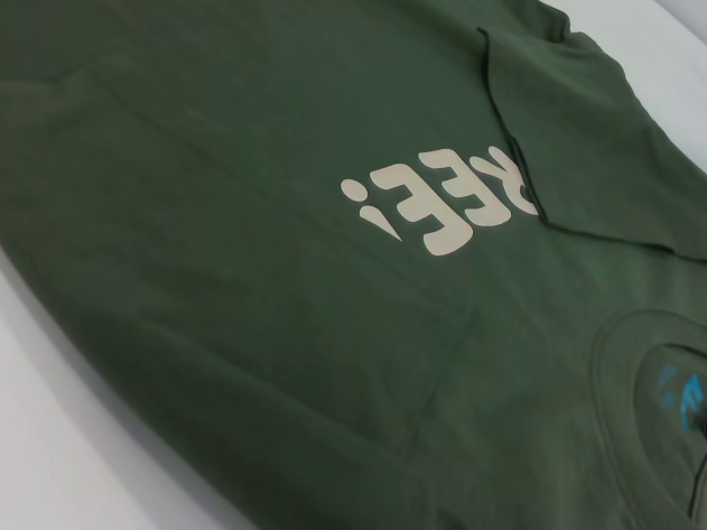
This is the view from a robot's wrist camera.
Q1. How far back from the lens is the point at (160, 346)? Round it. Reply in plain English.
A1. The point at (160, 346) is at a depth of 8 inches.

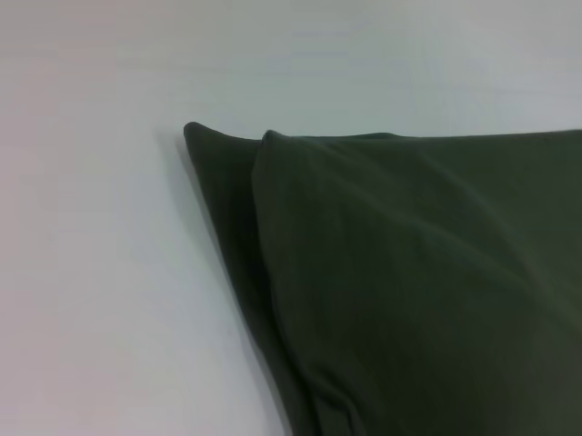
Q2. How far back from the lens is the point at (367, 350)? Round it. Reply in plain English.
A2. The point at (367, 350) is at a depth of 9 inches.

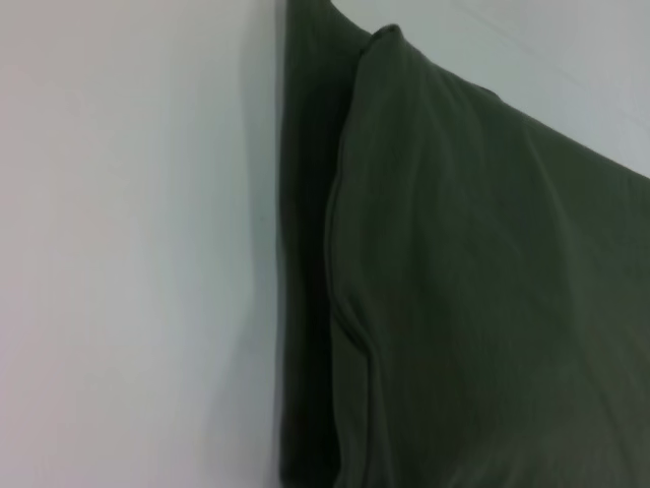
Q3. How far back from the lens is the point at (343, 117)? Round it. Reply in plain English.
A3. The point at (343, 117) is at a depth of 10 inches.

